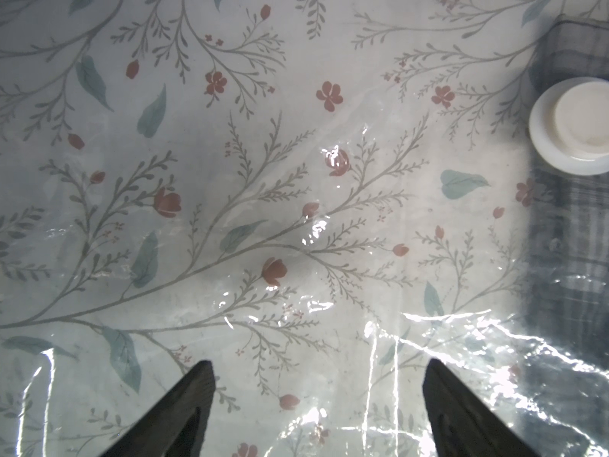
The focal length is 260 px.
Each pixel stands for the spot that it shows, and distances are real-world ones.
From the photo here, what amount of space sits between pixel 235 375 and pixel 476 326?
15.3 centimetres

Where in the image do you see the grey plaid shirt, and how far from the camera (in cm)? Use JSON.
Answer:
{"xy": [585, 244], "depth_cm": 14.5}

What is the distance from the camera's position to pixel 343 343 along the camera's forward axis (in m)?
0.157

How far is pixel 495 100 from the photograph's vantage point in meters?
0.161

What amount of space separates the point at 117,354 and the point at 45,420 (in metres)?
0.051

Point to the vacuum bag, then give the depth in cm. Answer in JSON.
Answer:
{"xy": [467, 357], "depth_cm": 15.8}

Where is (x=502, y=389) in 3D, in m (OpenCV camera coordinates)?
(0.127, 0.097, 0.158)

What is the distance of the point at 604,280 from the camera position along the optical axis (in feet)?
0.479

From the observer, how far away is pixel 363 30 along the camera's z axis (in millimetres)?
161

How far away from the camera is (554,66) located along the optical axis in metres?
0.152

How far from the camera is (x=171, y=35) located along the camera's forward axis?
0.159 metres

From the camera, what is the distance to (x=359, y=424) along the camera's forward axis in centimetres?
15.6

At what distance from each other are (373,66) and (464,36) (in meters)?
0.064

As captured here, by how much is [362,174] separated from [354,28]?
88mm

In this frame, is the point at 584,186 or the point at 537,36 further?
the point at 537,36

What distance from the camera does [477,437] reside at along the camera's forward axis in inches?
2.46

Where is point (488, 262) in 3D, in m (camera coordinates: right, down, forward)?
(0.120, 0.021, 0.159)
